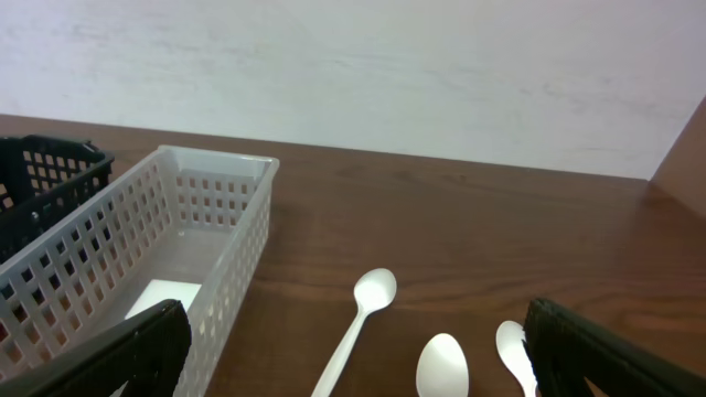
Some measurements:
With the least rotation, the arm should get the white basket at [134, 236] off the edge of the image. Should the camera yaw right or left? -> Right.
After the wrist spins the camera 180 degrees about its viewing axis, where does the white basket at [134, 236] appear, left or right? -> Right.
